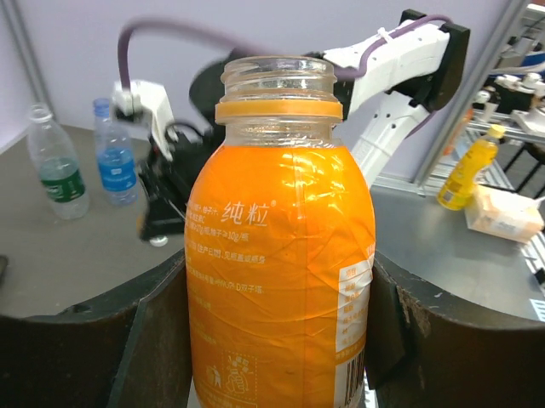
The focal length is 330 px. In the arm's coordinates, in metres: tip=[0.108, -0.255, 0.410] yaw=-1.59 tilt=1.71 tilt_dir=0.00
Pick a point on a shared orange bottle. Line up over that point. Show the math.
Shared orange bottle: pixel (281, 220)
Going straight down, the gripper lands at: (279, 247)
Error right in the image ≈ -0.005 m
Error up in the image ≈ -0.040 m (as if seen from straight overhead; perspective puts the point's pixel above the landing spot)
Image right, in the arm's axes = (cos(yaw), sin(yaw)) = (cos(-1.59), sin(-1.59)) = (-0.019, -1.000)
Image up, in the arm's axes = (-sin(yaw), cos(yaw)) = (1.000, -0.019)
Move = error right · image right + error up · image up = -0.005 · (-0.019, -1.000) + (-0.040) · (1.000, -0.019) = (-0.040, 0.006) m
New position = tip + move = (0.108, -0.255) + (-0.040, 0.006) = (0.068, -0.249) m
Distance to move = √((-0.040)² + 0.006²) = 0.040 m
Lined up before moving (within 0.02 m)? 0.040 ≥ 0.02, so no
